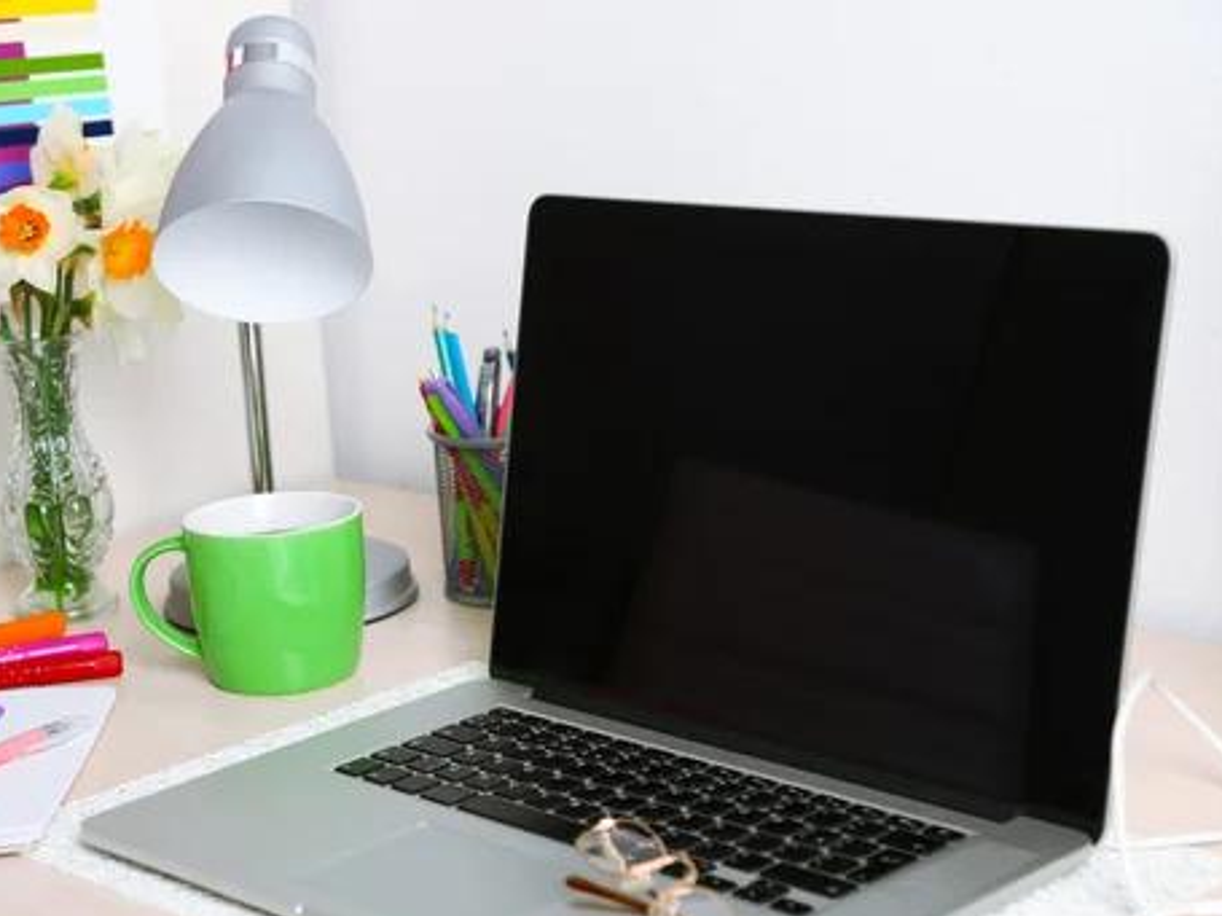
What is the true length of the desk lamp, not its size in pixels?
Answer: ~1 foot
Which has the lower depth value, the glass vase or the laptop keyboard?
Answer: the laptop keyboard
